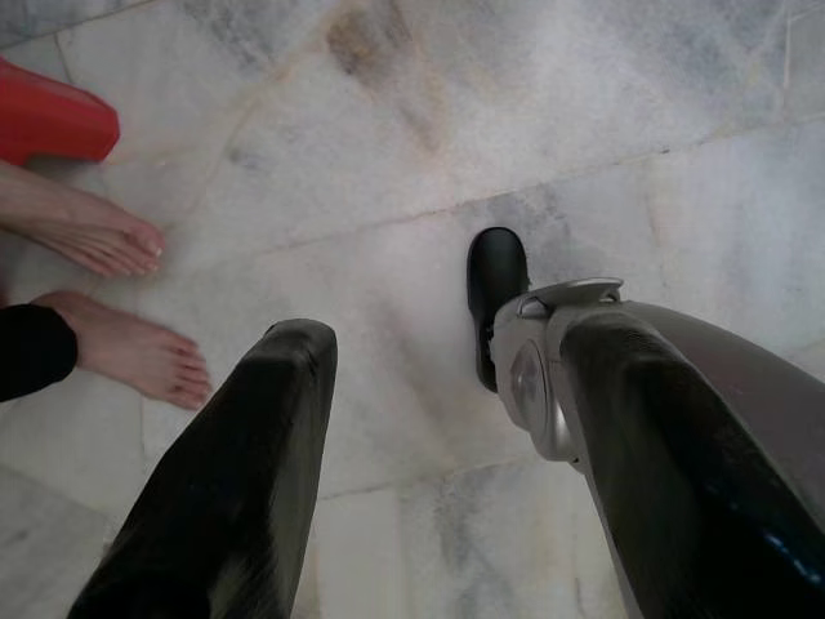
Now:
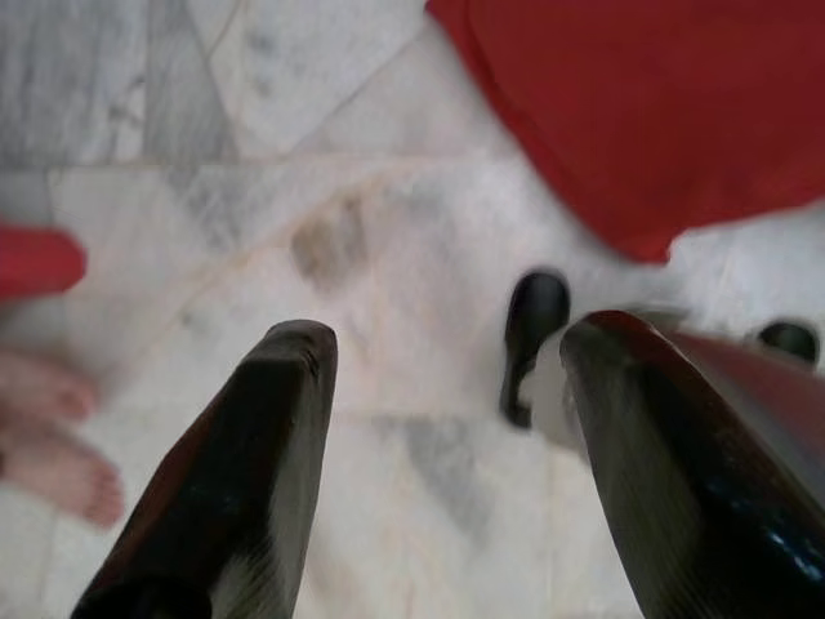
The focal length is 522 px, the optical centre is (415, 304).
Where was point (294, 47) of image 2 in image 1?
out of view
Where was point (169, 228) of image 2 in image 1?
[197, 61]
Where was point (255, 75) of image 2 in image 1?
out of view
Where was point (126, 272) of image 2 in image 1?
[161, 121]
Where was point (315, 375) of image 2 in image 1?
on the gripper
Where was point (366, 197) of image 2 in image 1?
out of view
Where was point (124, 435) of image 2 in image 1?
[193, 301]
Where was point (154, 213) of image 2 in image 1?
[177, 49]
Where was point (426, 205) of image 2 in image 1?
out of view
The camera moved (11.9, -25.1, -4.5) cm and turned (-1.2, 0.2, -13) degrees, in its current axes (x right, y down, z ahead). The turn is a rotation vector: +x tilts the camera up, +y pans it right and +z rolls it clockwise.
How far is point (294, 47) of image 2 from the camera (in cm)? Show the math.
In image 1: out of view, so can't triangulate
Depth ~ 60.5 cm
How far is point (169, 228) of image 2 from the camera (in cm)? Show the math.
In image 1: (197, 61)
Lens distortion: small
With the camera's turn undone = (197, 61) rotated by (1.2, -0.2, 13) degrees = (255, 4)
Parallax in y = 4 - 228 = -224 px
Pixels from centre = 4 - 304 = -300 px
Depth = (focal length * move down - pixels from centre * move ahead) / parallax = (522 * (-25.1) - (-300) * (-4.5)) / (-224) = (-13102.2 - 1350) / (-224) = -14452.2 / (-224) = 64.5 cm
